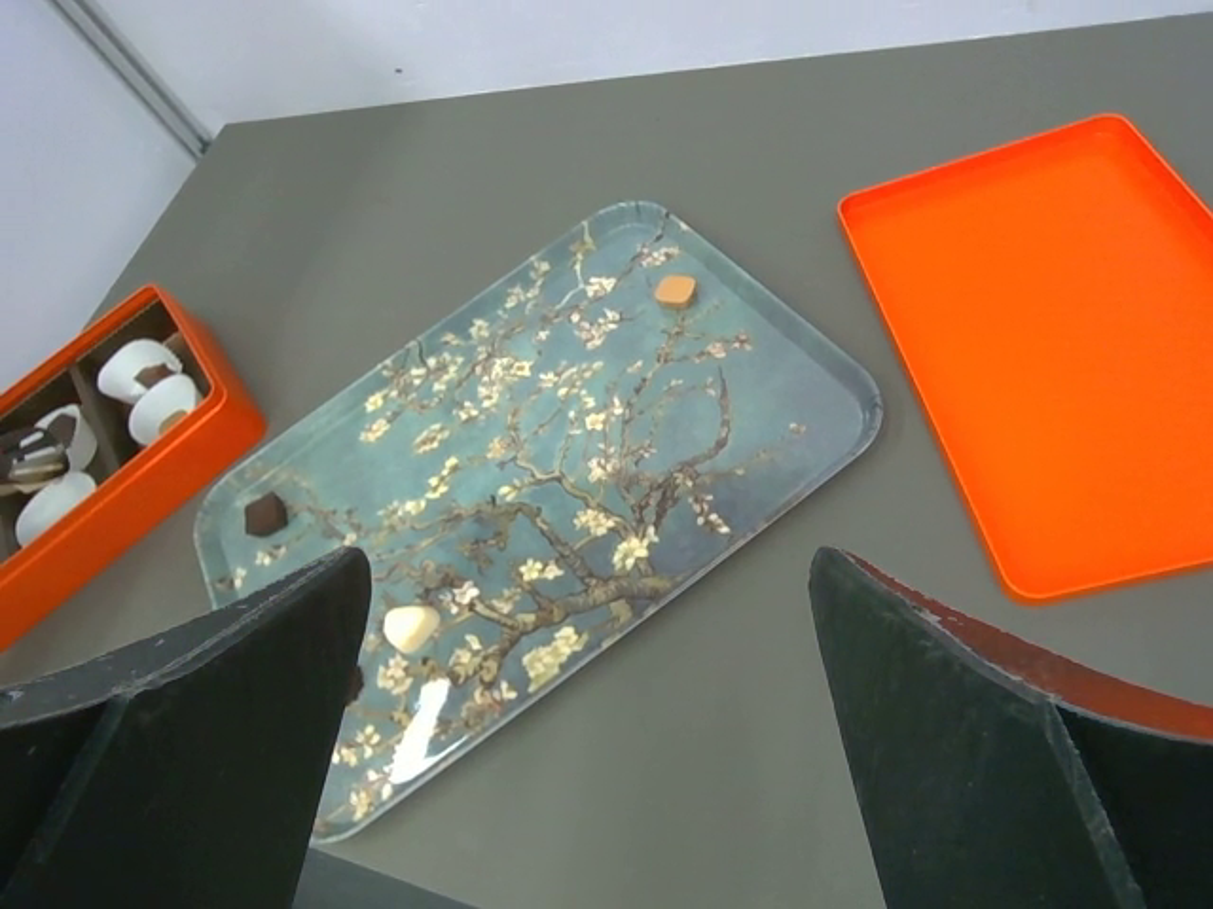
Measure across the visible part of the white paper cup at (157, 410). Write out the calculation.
Real span ≈ 6.6 cm
Opposite edges: (131, 433), (192, 382)
Span in the image = √((192 - 131)² + (433 - 382)²) = 80 px
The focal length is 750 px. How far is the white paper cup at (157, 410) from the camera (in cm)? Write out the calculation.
Depth = focal length × real span / span in the image = 750 × 6.6 / 80 = 61.9 cm
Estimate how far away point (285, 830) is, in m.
0.109
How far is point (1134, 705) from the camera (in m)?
0.073
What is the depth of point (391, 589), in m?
0.501
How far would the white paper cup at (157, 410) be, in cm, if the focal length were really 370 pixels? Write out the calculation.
Depth = focal length × real span / span in the image = 370 × 6.6 / 80 = 30.5 cm
